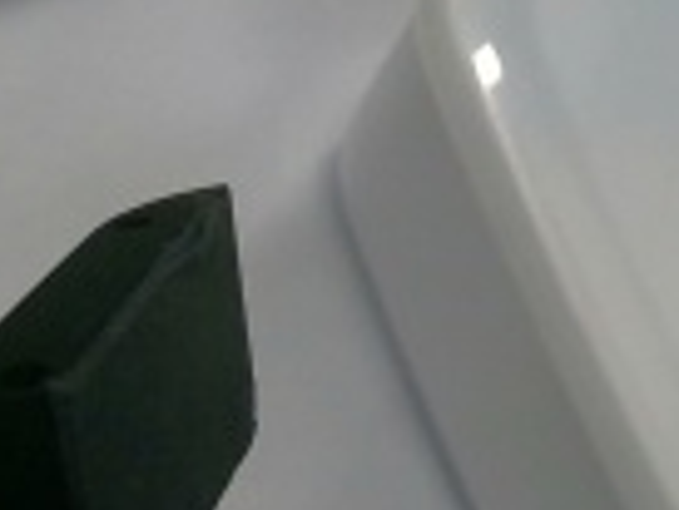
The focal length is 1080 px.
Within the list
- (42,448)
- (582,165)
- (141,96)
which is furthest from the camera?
(141,96)

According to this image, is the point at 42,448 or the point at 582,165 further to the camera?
the point at 582,165

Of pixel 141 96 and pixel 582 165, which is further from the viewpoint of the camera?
pixel 141 96

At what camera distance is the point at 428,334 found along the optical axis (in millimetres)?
185

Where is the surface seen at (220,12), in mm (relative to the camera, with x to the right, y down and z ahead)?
(-22, -47, 219)

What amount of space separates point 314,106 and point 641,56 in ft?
0.24

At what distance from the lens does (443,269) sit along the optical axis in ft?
0.57

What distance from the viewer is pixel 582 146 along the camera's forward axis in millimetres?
153

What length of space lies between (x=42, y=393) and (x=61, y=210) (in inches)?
4.78

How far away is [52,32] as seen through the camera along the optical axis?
0.674ft

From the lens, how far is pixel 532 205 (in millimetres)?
148

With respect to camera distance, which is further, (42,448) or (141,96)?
(141,96)

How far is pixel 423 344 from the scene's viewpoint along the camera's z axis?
188mm

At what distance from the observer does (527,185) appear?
0.15 meters

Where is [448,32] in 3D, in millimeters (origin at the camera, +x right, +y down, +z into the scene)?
(16, -32, 155)

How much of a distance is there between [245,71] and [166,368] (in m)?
0.13

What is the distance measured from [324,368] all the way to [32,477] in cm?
12.0

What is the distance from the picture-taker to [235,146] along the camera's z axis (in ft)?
0.68

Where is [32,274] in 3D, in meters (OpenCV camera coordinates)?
(-0.049, 0.003, 0.186)

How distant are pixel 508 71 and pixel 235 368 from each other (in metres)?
0.07

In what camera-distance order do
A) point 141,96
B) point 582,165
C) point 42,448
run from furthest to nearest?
point 141,96
point 582,165
point 42,448

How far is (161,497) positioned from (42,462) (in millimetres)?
16

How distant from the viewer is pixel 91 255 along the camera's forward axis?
0.318ft
